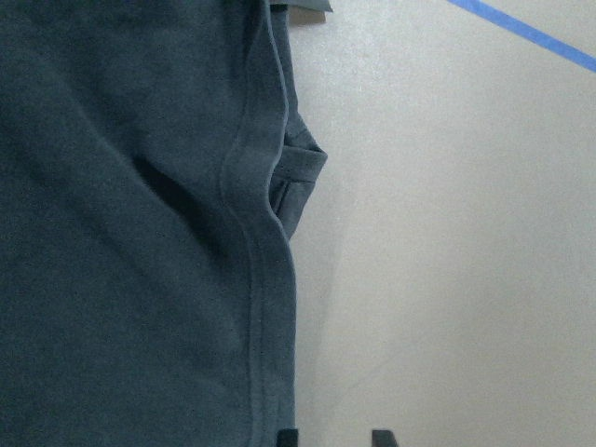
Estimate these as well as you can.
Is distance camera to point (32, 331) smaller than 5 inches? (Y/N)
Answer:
N.
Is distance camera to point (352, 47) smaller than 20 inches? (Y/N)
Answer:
Y.
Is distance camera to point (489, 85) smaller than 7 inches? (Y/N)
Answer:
N.
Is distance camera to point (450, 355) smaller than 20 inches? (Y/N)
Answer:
Y.
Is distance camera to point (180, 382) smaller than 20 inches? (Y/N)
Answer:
Y.
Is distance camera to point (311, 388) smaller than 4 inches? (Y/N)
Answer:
N.
